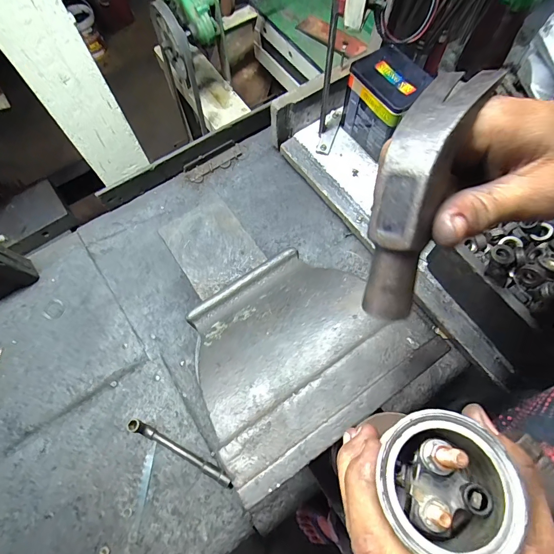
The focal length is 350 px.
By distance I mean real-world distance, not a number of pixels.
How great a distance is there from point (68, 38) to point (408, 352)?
0.624 meters

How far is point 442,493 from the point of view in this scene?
6.68 inches

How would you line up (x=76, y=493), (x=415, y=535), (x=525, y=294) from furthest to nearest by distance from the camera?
(x=76, y=493) > (x=525, y=294) > (x=415, y=535)

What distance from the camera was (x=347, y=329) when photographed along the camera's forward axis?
29.7 centimetres

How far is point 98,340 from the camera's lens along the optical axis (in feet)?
1.849

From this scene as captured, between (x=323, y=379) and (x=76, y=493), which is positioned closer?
(x=323, y=379)

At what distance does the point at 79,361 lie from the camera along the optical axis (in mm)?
552

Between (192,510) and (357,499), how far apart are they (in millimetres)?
415

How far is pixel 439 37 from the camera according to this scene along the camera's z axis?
617 millimetres

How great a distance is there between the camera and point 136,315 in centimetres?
58.4

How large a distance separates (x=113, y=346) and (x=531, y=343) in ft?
2.048

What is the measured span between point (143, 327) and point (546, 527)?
21.38 inches

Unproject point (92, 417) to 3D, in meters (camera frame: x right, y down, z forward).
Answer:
(-0.281, 0.214, 0.527)

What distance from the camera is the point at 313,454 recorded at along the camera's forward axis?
0.825 feet

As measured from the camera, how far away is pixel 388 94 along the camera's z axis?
0.547 m

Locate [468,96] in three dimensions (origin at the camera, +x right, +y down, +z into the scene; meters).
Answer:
(0.090, -0.085, 0.163)

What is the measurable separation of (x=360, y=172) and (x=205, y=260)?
35.9 centimetres

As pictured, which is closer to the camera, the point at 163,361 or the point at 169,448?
the point at 169,448

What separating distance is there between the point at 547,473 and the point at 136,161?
810 mm

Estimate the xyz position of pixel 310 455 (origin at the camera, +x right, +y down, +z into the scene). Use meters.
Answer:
(0.024, 0.129, 0.251)

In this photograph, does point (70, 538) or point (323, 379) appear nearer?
point (323, 379)

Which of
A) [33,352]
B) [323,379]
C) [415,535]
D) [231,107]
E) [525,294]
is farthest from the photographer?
[231,107]

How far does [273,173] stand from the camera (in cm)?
70.2
